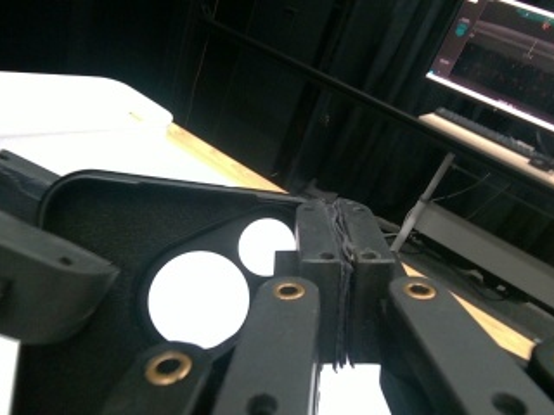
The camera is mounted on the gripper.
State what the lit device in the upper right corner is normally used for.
It is normally used for displaying images and information from a computer.
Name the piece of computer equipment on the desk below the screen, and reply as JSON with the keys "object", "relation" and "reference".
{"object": "keyboard", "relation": "under", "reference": "screen"}
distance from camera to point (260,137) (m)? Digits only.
1.61
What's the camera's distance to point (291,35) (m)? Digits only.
1.44
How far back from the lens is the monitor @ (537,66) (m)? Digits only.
1.30
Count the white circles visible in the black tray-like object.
There are two white circles.
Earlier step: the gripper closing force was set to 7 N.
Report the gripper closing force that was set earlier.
7 N
